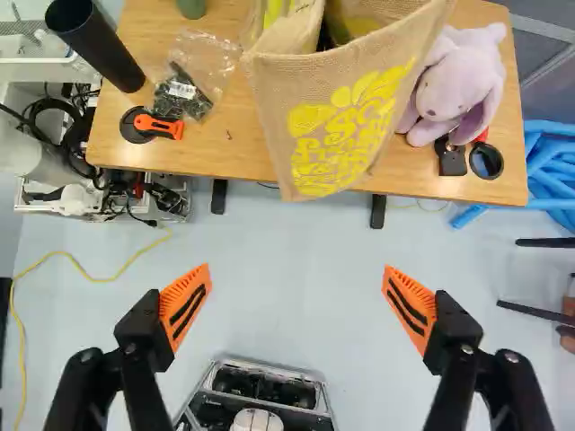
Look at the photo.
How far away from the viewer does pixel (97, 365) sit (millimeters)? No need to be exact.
~99 millimetres.
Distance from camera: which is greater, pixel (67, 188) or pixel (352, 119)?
Pixel (67, 188).
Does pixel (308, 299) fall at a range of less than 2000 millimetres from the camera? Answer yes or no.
Yes.
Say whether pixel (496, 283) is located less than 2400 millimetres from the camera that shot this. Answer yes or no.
Yes.
